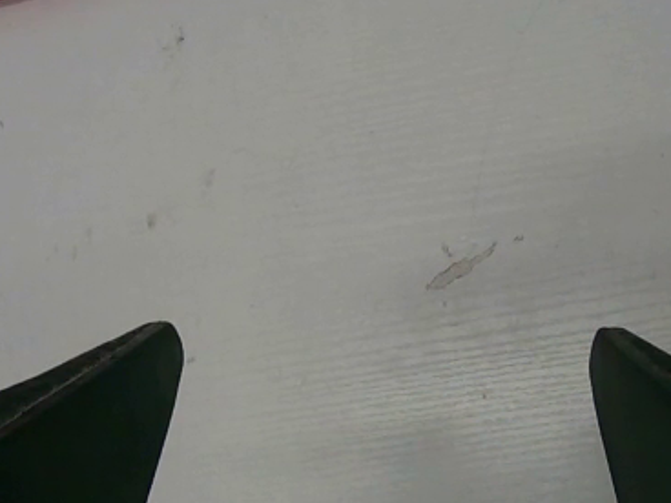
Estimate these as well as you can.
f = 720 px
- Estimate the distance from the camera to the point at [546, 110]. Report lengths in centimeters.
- 25.7 centimetres
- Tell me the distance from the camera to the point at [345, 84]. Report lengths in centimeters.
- 28.9 centimetres
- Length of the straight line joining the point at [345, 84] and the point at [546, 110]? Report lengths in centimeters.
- 8.2 centimetres
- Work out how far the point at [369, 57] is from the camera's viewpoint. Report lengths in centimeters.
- 28.9 centimetres
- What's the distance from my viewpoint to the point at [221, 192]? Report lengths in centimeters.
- 29.5 centimetres
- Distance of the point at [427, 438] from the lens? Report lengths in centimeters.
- 23.8 centimetres
